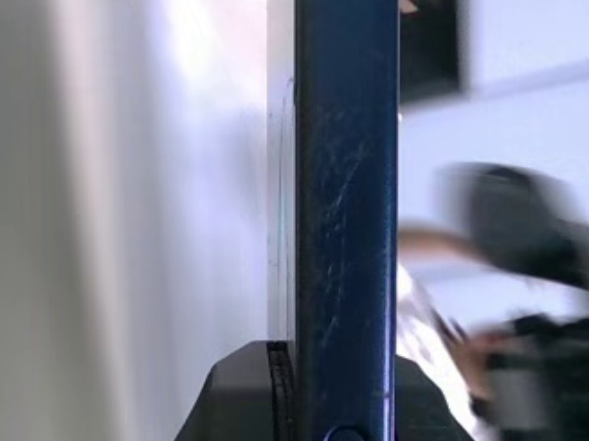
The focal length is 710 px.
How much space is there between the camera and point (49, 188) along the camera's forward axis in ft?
0.575

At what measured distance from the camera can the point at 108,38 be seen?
0.224m

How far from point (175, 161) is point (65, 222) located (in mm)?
77

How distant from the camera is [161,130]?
0.803ft

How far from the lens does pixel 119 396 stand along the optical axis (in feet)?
0.610

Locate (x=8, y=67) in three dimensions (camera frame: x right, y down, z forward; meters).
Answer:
(-0.068, -0.036, 0.169)

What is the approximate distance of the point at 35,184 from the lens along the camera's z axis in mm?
170

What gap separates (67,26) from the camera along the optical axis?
0.661 ft

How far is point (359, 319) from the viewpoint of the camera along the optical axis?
64 millimetres

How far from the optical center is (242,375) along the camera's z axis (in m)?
0.080

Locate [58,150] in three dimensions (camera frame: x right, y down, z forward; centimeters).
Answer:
(-6.1, -1.8, 18.3)

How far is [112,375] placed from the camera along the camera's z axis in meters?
0.184

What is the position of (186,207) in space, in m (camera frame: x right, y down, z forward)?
(-0.039, -0.004, 0.253)
